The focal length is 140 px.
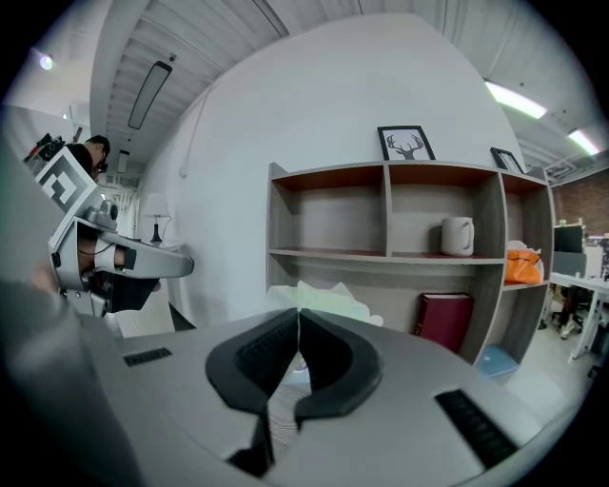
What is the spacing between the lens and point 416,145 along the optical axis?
1.042 feet

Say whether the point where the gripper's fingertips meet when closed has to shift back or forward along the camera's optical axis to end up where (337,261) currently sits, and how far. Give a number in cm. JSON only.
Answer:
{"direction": "forward", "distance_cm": 34.4}

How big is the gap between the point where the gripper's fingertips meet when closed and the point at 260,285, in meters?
0.528

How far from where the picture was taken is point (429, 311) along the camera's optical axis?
30.1cm

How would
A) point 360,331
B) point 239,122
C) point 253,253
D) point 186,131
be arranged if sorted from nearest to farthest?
point 360,331
point 253,253
point 239,122
point 186,131

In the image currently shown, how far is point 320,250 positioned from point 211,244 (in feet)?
2.143

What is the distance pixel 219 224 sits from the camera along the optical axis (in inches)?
27.34

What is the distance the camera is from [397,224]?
14.83 inches

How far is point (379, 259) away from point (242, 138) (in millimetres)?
843

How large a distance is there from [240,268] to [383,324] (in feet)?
2.037

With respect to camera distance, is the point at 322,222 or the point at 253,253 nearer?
the point at 322,222

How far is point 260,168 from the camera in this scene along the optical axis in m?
0.581

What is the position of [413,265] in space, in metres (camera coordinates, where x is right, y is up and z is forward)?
(0.320, -0.074, 0.359)

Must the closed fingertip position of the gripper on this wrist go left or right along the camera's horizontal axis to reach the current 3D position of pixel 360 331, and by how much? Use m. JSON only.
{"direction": "right", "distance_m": 0.038}

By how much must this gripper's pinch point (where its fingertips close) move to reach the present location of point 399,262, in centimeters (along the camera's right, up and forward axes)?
(20.7, 0.8, 16.2)

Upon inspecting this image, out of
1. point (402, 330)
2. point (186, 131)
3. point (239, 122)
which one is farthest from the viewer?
point (186, 131)

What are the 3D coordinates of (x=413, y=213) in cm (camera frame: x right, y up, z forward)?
(31.8, 7.9, 35.6)

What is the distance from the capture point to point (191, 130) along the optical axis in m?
0.954

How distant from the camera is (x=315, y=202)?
48.0 centimetres

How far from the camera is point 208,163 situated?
0.762 m

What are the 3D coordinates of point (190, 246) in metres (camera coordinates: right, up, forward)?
(-0.774, -0.043, 0.836)

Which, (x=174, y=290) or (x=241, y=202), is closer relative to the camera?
(x=241, y=202)

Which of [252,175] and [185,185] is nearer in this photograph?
[252,175]

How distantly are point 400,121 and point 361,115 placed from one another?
0.140 metres

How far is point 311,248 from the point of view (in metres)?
0.438

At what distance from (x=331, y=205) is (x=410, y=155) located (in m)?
0.286

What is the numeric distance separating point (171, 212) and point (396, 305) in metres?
1.677
